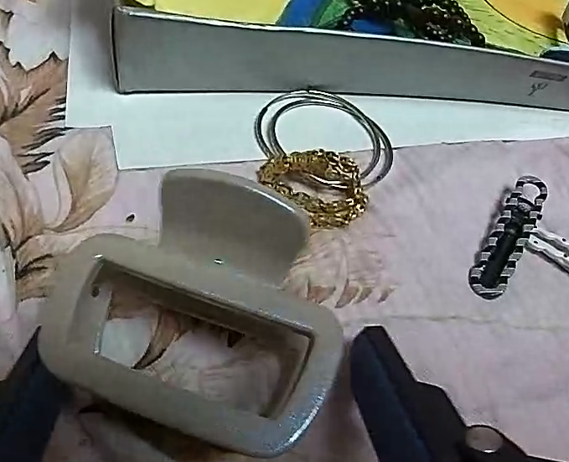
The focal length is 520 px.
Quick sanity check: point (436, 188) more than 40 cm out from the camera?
no
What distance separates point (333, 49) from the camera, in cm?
The camera is 17.3 cm from point (333, 49).
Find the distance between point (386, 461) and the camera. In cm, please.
Its depth is about 9.2 cm.
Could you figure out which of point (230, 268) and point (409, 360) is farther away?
point (409, 360)
